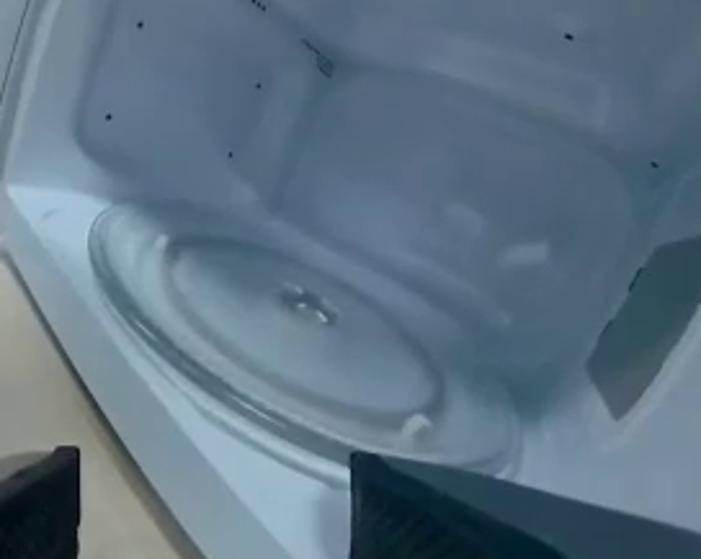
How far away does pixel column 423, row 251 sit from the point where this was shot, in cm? Roughly 35.6 cm from the viewpoint.
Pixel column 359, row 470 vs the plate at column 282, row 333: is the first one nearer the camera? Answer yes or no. Yes.
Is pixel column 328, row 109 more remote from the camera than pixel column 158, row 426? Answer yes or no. Yes.
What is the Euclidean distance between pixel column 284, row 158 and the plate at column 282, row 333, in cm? roughly 24.2 cm
